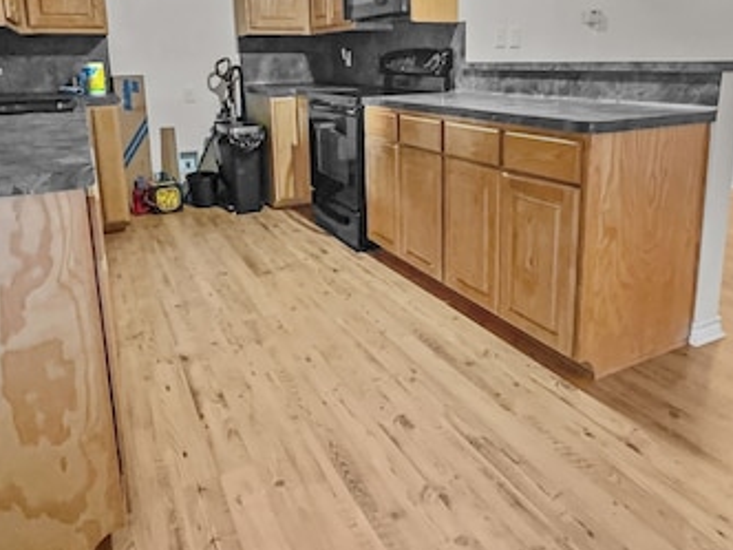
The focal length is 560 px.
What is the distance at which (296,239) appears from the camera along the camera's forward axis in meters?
3.61

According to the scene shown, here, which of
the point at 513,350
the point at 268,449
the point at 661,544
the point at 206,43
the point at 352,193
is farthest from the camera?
the point at 206,43

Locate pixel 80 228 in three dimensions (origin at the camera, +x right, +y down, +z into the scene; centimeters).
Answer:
(-57, -11, 116)

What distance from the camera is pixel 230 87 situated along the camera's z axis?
435cm

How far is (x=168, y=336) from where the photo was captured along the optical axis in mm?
2466

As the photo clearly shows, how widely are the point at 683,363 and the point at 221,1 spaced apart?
13.3ft

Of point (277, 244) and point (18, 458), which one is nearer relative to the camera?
point (18, 458)

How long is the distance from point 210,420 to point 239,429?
0.38 feet

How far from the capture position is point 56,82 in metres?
3.97

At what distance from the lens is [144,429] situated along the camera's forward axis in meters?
1.92

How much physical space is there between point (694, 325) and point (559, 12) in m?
2.15

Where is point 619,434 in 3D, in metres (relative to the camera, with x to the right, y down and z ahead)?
(0.78, 0.47, 1.82)

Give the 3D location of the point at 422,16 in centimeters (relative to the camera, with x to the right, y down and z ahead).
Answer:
(33, -149, 301)

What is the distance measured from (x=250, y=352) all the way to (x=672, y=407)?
1527 millimetres

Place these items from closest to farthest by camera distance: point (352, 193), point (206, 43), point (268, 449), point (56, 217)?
point (56, 217), point (268, 449), point (352, 193), point (206, 43)

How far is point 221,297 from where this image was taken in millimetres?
2819

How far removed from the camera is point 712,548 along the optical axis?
4.71 ft

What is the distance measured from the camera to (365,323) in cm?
252

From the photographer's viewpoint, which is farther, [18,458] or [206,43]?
[206,43]

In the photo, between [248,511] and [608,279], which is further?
[608,279]

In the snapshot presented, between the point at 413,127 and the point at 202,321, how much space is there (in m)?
1.32

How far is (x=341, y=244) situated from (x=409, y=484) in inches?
79.9

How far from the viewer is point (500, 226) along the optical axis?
7.38 ft
